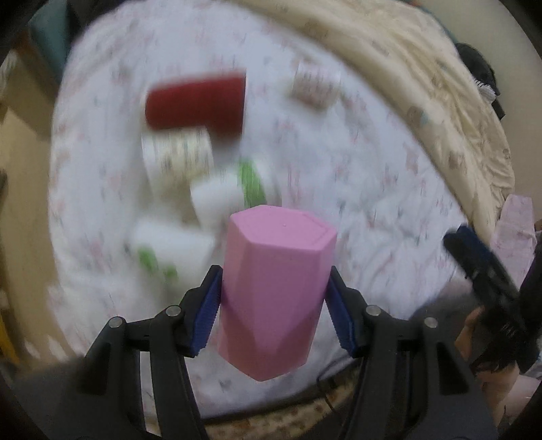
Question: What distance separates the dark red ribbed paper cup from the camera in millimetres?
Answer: 189mm

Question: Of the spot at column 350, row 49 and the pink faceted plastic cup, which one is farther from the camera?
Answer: the spot at column 350, row 49

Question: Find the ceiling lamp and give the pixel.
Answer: No ceiling lamp in view, so I can't say.

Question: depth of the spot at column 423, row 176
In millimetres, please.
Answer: 344mm

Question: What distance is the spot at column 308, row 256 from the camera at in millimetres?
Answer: 89mm

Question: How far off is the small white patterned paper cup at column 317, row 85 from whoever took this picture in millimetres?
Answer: 269mm

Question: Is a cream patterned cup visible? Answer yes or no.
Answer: yes

